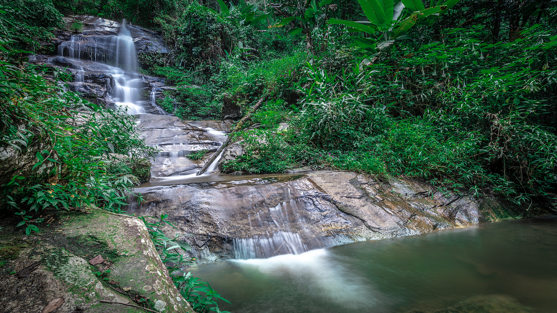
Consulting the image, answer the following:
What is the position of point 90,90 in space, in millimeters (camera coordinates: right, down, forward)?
(-9018, -3159, 10742)

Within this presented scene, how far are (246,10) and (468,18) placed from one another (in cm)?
765

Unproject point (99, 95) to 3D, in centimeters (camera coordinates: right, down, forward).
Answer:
(-867, -297, 1081)

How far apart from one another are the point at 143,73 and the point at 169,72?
232 cm

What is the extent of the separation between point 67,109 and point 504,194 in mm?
7629

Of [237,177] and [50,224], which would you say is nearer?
[50,224]

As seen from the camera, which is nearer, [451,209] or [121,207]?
[121,207]

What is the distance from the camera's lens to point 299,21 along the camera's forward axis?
274 inches

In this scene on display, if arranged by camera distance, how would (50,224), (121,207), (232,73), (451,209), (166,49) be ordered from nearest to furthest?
(50,224) → (121,207) → (451,209) → (232,73) → (166,49)

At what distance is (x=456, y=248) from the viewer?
3.21 m

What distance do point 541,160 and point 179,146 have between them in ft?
29.7

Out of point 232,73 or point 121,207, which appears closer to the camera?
point 121,207

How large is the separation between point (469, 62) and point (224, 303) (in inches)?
295

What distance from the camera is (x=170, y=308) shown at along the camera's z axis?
1.30 metres

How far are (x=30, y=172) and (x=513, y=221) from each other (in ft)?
22.9

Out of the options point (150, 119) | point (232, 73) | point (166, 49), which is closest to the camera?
point (150, 119)

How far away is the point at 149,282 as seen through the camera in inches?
54.1

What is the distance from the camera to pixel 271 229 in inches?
139

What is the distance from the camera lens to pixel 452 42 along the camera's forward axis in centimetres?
618

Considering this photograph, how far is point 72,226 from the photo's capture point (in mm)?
1647

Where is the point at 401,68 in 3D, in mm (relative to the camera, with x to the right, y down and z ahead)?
(3469, -2480, 6316)

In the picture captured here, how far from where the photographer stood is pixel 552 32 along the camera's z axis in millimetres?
5520

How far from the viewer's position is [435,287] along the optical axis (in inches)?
92.9
